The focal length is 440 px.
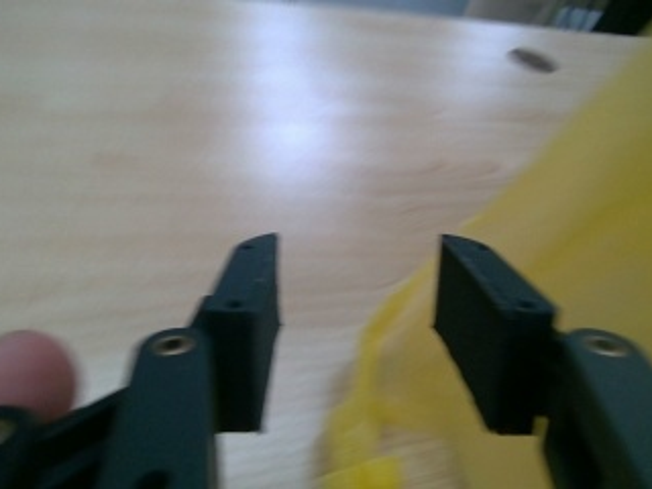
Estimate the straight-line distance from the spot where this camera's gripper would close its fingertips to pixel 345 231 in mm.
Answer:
143

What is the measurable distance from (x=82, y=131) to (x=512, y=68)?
403mm

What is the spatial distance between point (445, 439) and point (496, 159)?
221 mm

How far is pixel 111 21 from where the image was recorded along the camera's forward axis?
39.5 centimetres

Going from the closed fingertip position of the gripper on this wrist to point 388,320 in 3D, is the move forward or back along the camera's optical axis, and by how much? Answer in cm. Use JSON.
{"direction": "forward", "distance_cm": 10.2}

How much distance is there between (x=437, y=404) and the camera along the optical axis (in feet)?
0.626

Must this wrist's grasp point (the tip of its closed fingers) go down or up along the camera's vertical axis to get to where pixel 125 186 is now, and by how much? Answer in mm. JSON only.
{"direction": "up", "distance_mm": 41}

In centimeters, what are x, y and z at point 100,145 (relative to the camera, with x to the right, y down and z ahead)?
(-14.1, -6.2, 27.5)

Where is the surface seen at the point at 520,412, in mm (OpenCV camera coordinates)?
(33, 28, 75)

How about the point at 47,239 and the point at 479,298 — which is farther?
the point at 47,239

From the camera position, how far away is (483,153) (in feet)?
1.098

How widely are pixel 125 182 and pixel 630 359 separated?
256 mm

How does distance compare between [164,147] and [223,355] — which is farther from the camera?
[164,147]

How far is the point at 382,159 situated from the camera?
0.309 metres

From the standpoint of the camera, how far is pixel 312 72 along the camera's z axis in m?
0.384

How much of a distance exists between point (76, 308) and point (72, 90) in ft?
0.634

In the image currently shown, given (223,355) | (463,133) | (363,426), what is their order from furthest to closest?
(463,133) > (363,426) > (223,355)

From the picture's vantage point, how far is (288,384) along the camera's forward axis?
18.8 centimetres

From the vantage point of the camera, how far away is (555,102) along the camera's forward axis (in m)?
0.415

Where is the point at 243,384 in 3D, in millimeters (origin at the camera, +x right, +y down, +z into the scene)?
(-14, 24, 76)

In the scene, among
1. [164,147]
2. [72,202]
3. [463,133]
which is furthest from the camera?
[463,133]

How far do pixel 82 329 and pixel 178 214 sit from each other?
0.080m

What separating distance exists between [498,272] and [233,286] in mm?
50

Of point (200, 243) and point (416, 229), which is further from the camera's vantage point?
point (416, 229)

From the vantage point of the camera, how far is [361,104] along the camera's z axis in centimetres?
35.8

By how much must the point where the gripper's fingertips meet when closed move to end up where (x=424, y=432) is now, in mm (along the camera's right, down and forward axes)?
(33, 70, 69)

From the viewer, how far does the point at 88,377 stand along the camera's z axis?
0.176m
